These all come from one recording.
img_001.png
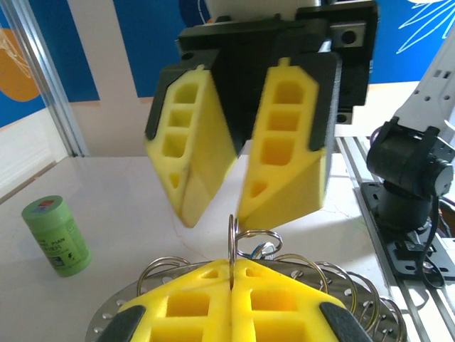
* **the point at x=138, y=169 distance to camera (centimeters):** 64.9
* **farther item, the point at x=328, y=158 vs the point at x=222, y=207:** point at x=222, y=207
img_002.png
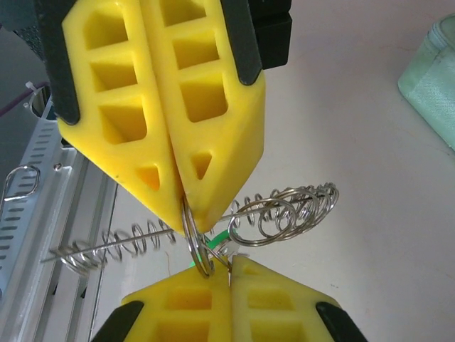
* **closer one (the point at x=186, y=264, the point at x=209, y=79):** point at x=209, y=79
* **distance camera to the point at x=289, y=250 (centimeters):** 28.5
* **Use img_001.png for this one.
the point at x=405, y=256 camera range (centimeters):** 34.9
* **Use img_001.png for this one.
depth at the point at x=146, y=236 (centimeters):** 44.8
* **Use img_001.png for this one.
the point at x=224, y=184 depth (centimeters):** 54.9
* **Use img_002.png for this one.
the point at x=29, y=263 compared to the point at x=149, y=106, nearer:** point at x=149, y=106
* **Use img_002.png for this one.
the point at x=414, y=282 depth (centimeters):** 26.5
